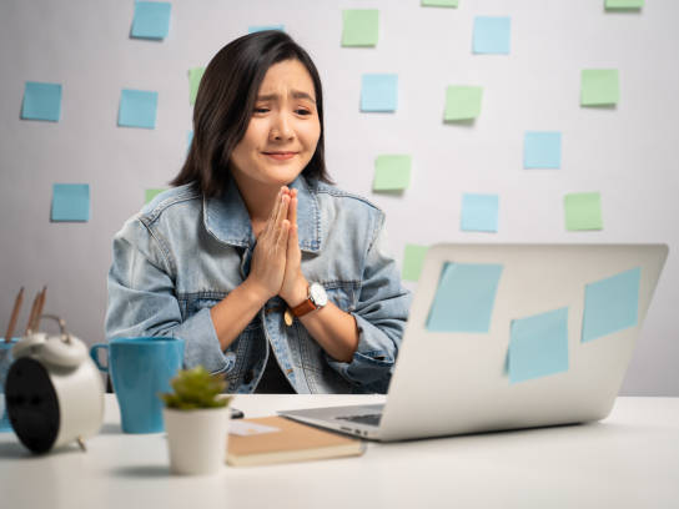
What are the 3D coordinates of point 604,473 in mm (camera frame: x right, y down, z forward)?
(220, 182, 603)

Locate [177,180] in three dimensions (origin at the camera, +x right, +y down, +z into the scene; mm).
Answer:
(-325, -150, 1453)

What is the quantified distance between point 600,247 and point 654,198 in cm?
161

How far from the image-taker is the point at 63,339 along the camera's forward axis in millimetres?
609

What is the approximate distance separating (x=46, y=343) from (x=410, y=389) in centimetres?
31

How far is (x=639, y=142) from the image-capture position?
84.2 inches

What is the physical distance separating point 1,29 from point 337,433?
1.75 metres

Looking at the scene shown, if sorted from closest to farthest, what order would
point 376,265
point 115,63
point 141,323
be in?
point 141,323
point 376,265
point 115,63

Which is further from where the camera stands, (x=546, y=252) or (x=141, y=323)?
(x=141, y=323)

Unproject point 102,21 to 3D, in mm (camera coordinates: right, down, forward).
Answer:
(-658, -647, 2004)

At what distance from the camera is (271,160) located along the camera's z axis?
1.37m

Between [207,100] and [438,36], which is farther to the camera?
[438,36]

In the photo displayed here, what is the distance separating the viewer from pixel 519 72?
2.11m

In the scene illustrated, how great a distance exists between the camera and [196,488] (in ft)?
1.73

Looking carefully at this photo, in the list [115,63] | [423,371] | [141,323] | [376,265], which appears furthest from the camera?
[115,63]

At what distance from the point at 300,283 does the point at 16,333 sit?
1.11 meters

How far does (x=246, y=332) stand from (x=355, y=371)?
211 millimetres

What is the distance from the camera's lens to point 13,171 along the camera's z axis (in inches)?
77.9

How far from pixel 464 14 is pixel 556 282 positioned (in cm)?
159

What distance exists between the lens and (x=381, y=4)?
6.83ft

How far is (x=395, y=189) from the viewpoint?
2.08 m

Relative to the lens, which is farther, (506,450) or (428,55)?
(428,55)

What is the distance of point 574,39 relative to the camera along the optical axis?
2.12m
